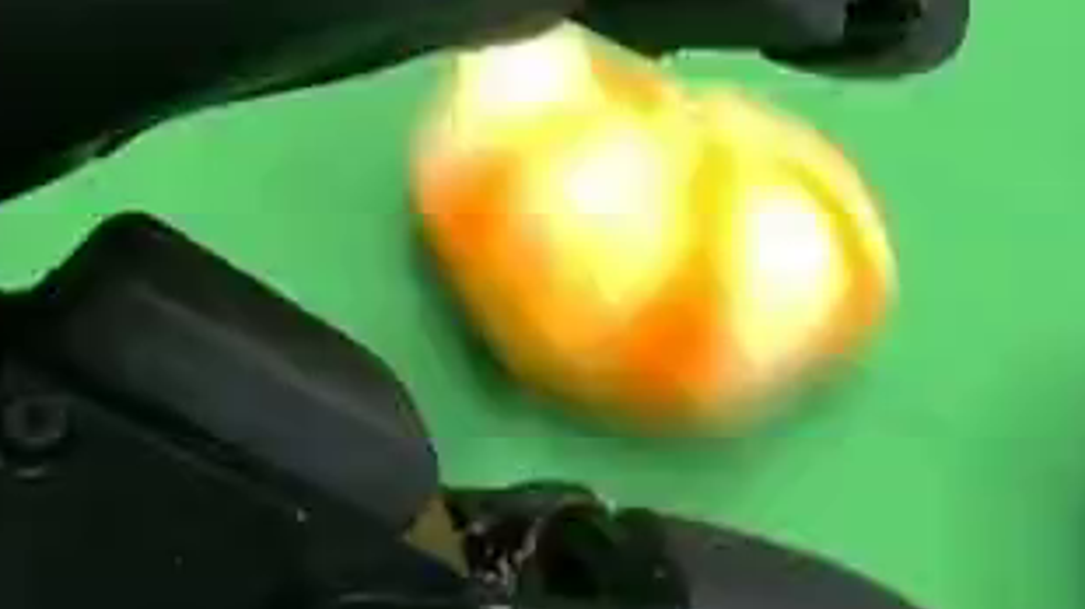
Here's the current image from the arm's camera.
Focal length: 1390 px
> Estimate the bread's real width, not how big it looks in the image. [centimetres]
The bread measures 11 cm across.
> What's the distance to the bread from the camera position? [centimetres]
The bread is at a depth of 27 cm.
